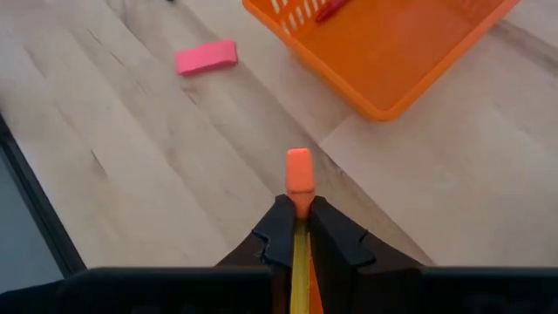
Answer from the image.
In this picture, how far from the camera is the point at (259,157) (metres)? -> 0.204 metres
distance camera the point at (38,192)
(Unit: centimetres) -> 24.6 centimetres
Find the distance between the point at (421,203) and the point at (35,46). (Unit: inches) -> 14.8 inches
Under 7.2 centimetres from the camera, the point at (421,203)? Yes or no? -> No
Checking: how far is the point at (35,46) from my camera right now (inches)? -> 11.0 inches
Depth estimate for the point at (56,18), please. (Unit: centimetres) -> 28.1 centimetres
